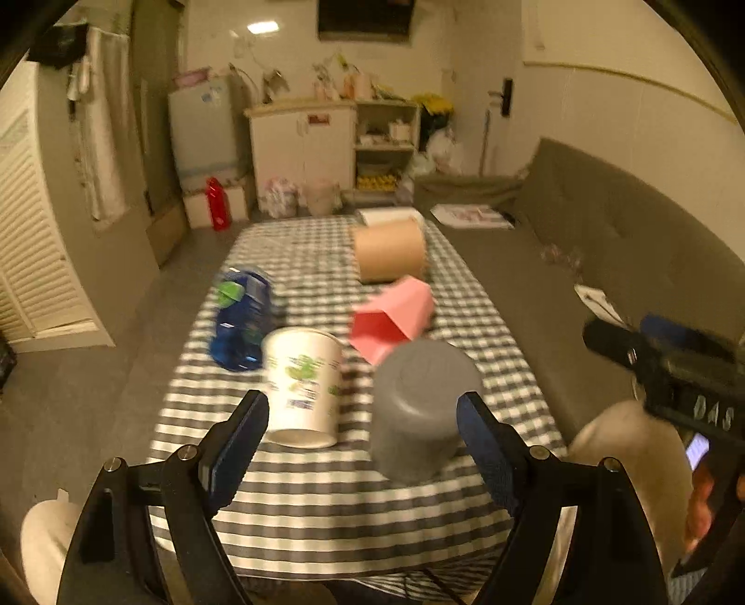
(1) Could you check which is nearer to the camera, the grey cup at pixel x=419, y=409 or the brown paper cup at pixel x=391, y=252?
Solution: The grey cup.
(2) the white printed paper cup at pixel x=302, y=386, width
Measure in centimetres.
Solution: Approximately 5.9 cm.
(3) How far apart, point to point, are the brown paper cup at pixel x=391, y=252 and the grey cup at pixel x=419, y=409? Measure in centimetres.
Solution: Approximately 24.4 cm.
(4) Next, the distance between the white printed paper cup at pixel x=302, y=386 and the pink cup at pixel x=396, y=316. Measure in centimetres.
Solution: Approximately 10.3 cm.
(5) The blue bottle at pixel x=242, y=316 and the checked tablecloth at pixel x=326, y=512: distance? Measure in centimetres.
Solution: Approximately 18.2 cm.
